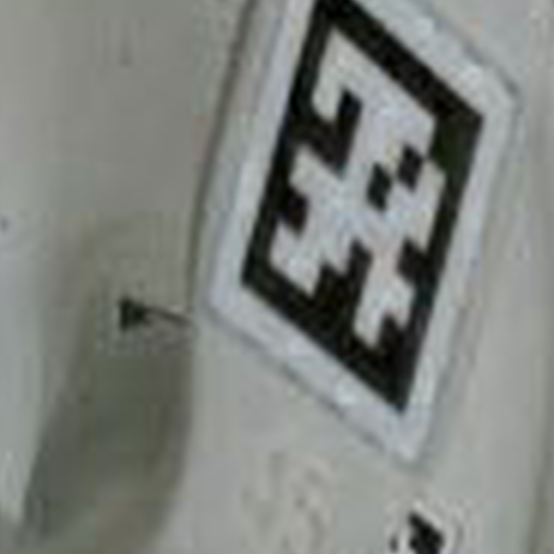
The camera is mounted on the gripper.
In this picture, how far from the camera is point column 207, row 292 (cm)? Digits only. 9.5
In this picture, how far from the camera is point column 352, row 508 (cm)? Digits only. 9.9
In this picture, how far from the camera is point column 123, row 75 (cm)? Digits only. 20.2
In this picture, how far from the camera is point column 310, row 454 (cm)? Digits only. 9.8
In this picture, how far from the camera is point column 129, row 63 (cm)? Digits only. 20.2
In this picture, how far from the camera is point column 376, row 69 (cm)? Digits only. 9.6
